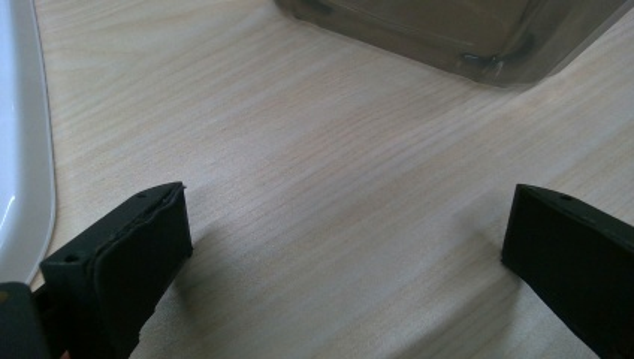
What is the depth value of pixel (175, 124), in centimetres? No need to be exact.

12 centimetres.

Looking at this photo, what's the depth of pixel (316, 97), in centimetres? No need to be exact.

13 centimetres.

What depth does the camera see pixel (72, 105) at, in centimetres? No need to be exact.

12 centimetres.

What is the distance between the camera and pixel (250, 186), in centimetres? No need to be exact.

11 centimetres.

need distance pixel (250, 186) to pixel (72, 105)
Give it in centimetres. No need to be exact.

8 centimetres.

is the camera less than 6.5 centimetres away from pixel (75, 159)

No.

